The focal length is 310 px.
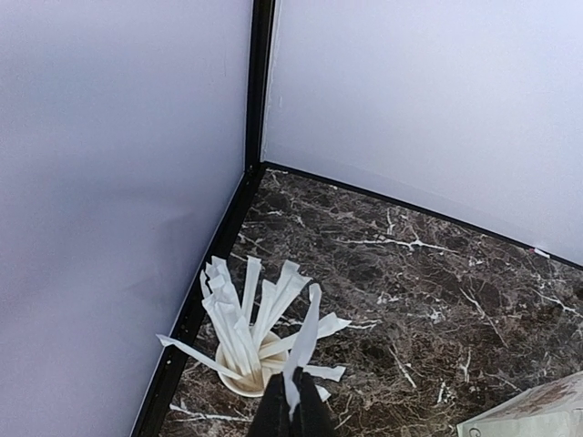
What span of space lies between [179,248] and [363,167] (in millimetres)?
419

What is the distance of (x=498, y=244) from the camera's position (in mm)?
637

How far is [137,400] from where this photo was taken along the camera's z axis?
38.8 centimetres

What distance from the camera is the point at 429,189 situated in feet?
2.12

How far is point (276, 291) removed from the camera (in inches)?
12.31

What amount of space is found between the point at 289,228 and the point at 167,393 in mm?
367

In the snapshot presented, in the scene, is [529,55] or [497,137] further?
[497,137]

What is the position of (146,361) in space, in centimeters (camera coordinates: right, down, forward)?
(-20.7, 21.4, 40.6)

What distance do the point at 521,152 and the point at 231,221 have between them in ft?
1.99

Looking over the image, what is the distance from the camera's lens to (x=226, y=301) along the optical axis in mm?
284

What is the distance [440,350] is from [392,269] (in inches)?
7.13

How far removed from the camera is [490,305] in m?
0.54

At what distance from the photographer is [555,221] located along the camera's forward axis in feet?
1.92

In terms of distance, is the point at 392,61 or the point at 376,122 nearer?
the point at 392,61

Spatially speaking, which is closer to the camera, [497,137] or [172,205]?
[172,205]

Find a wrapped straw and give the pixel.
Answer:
[304, 337]

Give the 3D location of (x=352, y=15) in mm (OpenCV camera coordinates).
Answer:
(109, -327, 418)

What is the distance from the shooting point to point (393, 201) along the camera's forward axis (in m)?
0.67
